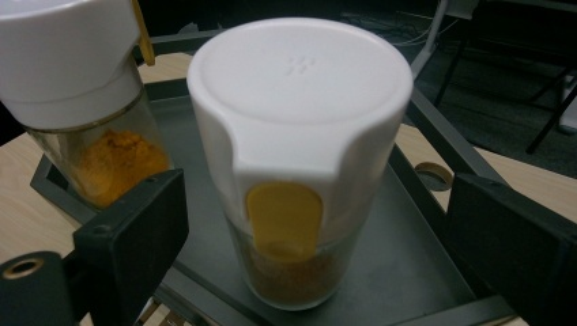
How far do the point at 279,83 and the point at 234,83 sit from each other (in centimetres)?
1.1

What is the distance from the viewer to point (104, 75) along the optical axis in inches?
5.08

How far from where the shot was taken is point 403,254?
17.7 cm

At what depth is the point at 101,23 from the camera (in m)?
0.119

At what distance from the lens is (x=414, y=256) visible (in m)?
0.177

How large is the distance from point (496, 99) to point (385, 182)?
201.5 cm

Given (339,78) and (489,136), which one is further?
(489,136)

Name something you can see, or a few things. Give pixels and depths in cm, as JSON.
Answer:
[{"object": "tray", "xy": [421, 270], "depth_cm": 17.1}]

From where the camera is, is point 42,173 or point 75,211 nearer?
point 75,211

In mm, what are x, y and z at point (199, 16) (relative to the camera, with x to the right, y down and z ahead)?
(-493, -813, 1639)

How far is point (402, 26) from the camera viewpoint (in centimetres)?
243.6

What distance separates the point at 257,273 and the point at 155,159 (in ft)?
0.333

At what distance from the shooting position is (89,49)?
119mm

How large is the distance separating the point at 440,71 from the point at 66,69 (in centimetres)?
232.8

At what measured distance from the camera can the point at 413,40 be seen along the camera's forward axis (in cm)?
230.1

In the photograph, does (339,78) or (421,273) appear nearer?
(339,78)

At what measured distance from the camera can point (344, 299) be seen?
0.523ft

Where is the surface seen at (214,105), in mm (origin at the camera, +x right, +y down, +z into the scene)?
(-17, -13, 69)
